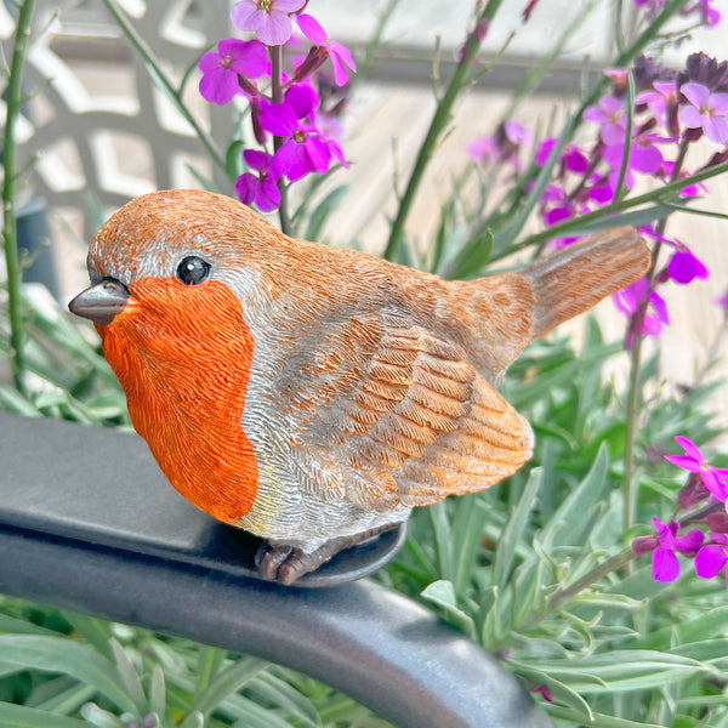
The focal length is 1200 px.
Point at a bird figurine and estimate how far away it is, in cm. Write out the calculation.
Location: (322, 369)
Edge pixels: (103, 350), (632, 282)
Apparent size = √((632 − 103)² + (350 − 282)²) = 533 px
Actual size ≈ 13.5 cm
Depth = focal length × actual size / apparent size = 1200 × 13.5 / 533 = 30.4 cm
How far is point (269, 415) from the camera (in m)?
0.30
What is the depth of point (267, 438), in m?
0.30
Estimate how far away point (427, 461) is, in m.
0.32
